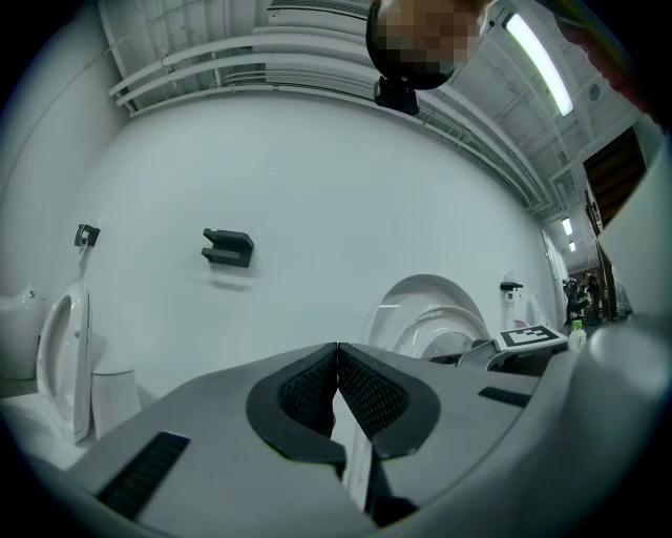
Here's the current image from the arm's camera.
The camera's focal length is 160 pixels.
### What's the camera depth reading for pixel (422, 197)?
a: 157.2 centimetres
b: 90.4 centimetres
b

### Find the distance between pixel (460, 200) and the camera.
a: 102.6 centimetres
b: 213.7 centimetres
a

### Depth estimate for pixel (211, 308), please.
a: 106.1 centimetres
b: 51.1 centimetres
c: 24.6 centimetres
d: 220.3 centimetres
b

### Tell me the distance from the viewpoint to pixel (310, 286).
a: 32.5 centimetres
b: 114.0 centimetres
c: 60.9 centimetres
c

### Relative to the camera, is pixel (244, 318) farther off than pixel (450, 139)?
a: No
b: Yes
a

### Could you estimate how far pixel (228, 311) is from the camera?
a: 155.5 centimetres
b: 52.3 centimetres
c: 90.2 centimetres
b

